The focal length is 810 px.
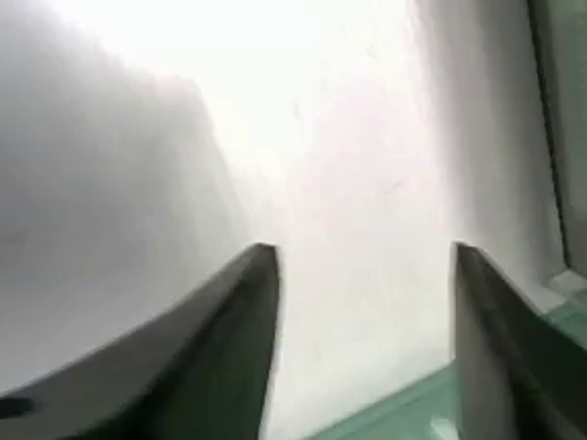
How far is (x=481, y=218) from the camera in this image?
0.277 m

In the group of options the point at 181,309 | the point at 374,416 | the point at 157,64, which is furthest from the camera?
the point at 374,416

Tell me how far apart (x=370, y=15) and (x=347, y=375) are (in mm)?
121

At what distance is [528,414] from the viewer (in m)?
0.074

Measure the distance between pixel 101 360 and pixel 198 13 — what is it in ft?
0.493

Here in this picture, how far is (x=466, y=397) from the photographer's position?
12.1 centimetres

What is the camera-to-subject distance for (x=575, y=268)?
0.930ft

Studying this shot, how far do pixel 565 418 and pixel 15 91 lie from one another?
18.3 cm

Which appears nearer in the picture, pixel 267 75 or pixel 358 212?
pixel 267 75

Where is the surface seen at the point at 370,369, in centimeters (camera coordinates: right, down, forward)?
(2.7, 5.2, 28.2)

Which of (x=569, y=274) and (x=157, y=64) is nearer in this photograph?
(x=157, y=64)

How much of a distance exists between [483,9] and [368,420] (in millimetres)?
144

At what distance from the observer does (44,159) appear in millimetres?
225

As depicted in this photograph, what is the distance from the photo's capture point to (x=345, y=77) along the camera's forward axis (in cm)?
24.6

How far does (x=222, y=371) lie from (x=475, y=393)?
33 millimetres

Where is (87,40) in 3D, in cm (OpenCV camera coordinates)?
(-5.4, -4.8, 22.0)

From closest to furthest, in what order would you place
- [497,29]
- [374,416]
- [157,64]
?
[157,64]
[497,29]
[374,416]

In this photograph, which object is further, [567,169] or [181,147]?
[567,169]

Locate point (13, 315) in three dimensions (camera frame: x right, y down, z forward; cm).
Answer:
(-7.7, 2.6, 23.5)

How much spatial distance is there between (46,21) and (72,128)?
0.029 m

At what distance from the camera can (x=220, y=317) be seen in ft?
0.356

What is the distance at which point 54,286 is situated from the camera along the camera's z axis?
9.33 inches

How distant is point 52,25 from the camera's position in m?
0.216
